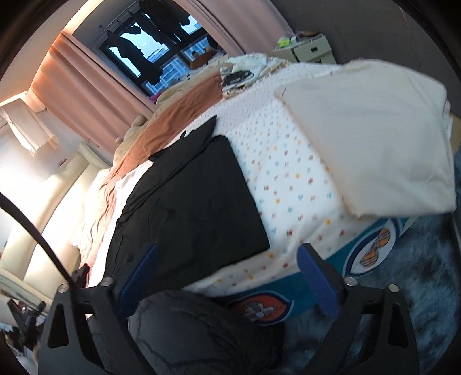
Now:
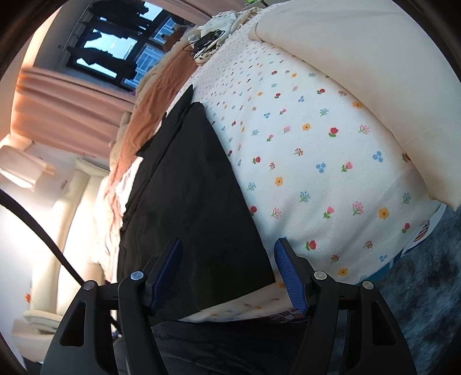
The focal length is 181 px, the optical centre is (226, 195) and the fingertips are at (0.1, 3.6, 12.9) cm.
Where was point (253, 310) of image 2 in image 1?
[246, 280]
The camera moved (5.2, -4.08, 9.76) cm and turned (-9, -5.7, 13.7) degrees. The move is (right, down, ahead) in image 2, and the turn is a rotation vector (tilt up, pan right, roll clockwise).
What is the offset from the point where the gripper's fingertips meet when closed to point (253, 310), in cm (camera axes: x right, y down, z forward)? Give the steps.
In image 1: (246, 280)
Lens distortion: too large to triangulate
Estimated depth ≈ 13.5 cm
Right of the camera ≈ 2.4 cm
Down from the camera ≈ 10.1 cm
From the fingertips = (right, down, depth) - fingertips = (2.4, 10.1, 13.5) - (0.1, 3.6, 12.9) = (2.3, 6.5, 0.6) cm
Would the fingertips close on that exact spot? no
